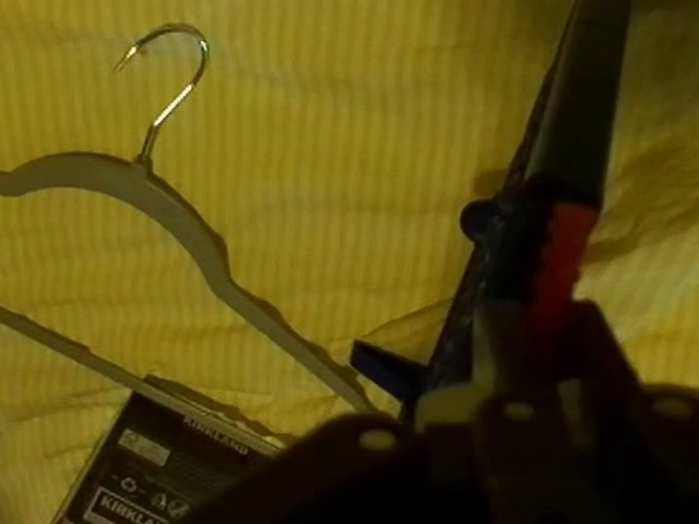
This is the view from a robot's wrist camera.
**Along the viewing direction, how far away is the surface at <655, 355>, in inches?**
19.2 inches.

**I'd like the distance from the camera to the surface at <231, 268>. [inches]**
The surface at <231, 268> sits about 21.1 inches away.

**distance from camera to the surface at <163, 3>, in inches?**
I'd estimate 18.0 inches.

**How far away from the viewer does the surface at <169, 288> sit, in inches?**
Maybe 21.7 inches.

